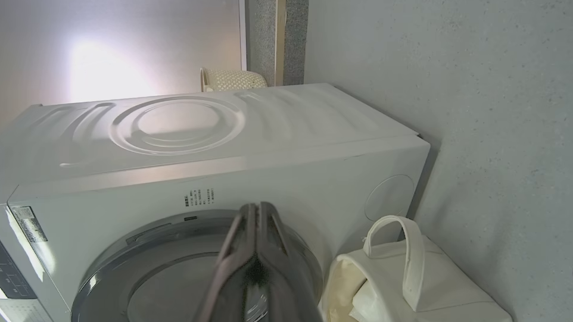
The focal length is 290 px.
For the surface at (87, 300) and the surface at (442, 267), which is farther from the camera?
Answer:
surface at (442, 267)
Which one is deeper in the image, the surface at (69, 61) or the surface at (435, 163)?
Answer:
surface at (69, 61)
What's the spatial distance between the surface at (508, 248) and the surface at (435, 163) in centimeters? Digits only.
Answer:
19.1
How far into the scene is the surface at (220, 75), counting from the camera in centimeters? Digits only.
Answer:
110.6
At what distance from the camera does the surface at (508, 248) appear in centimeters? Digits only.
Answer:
48.5
